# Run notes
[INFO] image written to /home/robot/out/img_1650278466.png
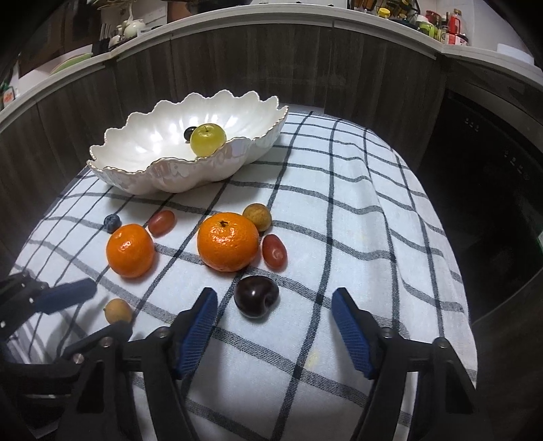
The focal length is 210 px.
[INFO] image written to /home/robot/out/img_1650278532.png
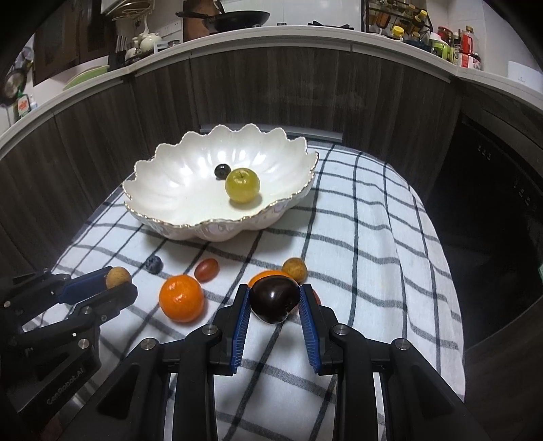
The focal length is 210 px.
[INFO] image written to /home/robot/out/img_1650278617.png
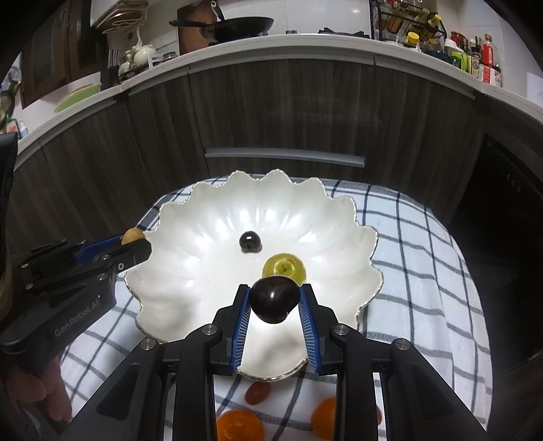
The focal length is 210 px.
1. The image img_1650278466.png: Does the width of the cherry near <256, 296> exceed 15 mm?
yep
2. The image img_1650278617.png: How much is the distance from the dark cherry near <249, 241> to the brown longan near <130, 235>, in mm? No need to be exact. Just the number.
156
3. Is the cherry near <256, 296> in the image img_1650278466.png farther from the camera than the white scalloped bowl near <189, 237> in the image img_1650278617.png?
nope
